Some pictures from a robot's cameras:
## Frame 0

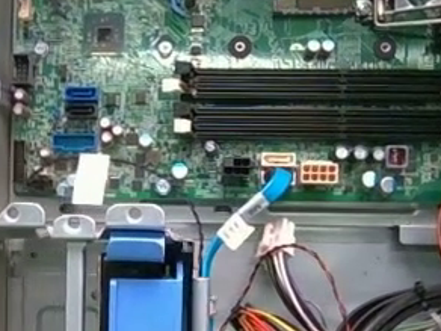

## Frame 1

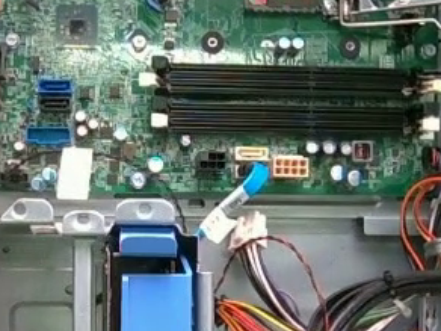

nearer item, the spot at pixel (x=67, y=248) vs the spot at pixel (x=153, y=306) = spot at pixel (x=153, y=306)
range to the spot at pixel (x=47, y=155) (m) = 0.309
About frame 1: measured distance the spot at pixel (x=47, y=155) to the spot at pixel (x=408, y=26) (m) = 0.209
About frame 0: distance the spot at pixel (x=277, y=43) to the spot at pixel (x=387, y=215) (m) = 0.110
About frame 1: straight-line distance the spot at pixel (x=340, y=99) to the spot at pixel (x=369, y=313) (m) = 0.117
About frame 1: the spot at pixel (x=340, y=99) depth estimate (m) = 0.340
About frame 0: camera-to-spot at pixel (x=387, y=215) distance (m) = 0.336
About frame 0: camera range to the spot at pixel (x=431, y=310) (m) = 0.312
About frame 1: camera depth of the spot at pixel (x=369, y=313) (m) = 0.329
